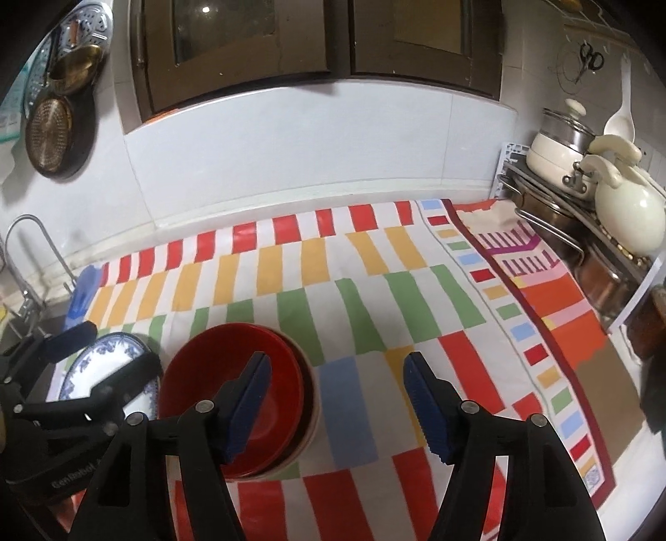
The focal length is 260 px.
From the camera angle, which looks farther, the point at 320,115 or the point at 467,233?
the point at 467,233

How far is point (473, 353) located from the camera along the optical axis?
251 millimetres

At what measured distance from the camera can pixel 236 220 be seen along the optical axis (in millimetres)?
415

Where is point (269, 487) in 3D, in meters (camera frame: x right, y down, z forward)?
(-0.058, 0.172, 0.164)

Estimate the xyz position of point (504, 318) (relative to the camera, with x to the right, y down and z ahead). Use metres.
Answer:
(0.218, 0.041, 0.280)

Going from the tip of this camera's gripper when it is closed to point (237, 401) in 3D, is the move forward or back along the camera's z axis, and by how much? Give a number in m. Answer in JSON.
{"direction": "back", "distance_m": 0.051}

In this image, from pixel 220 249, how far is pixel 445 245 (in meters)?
0.368

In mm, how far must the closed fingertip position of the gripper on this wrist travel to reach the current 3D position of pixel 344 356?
132

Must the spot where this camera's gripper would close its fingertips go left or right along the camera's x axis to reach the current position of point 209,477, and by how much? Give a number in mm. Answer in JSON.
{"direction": "left", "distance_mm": 32}

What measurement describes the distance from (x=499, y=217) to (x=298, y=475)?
0.546 m

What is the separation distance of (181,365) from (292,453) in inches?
4.51

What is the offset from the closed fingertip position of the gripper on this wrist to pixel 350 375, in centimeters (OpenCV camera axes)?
(1.2, 5.0, 11.2)

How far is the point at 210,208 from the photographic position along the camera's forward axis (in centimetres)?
40.5

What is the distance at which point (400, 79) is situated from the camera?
13.60 inches

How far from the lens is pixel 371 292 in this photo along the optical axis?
1.040 feet

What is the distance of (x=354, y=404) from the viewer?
0.721 ft

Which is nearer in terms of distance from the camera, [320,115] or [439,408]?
[439,408]

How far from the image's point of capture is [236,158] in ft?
1.170

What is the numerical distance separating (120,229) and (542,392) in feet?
2.400

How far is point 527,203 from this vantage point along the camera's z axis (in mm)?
367

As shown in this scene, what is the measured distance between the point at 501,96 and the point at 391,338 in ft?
1.917

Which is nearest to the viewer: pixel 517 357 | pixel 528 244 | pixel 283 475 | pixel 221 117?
pixel 283 475

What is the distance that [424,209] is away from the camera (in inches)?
17.18

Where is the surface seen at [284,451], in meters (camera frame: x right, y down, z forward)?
(-0.030, 0.096, 0.124)

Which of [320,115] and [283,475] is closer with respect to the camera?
[283,475]

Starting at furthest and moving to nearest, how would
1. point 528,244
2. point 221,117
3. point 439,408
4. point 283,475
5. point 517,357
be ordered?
point 528,244
point 221,117
point 517,357
point 283,475
point 439,408

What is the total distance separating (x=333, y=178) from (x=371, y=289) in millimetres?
221
